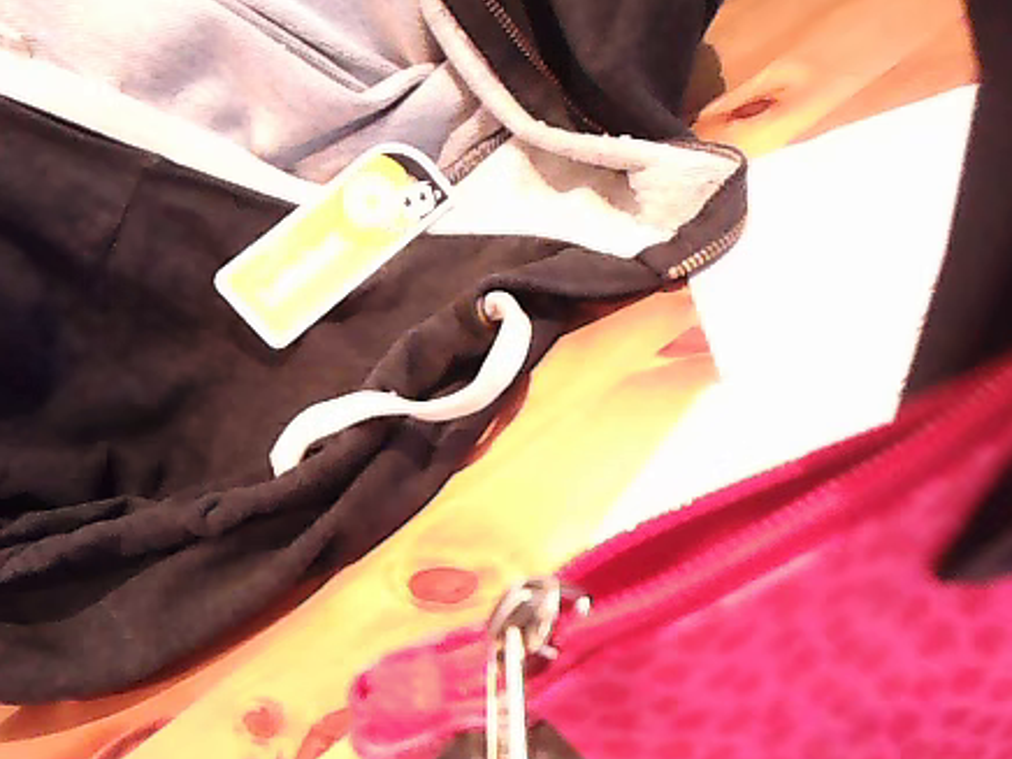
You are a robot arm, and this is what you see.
From the image, the width of the yellow tag is estimated at 4cm.
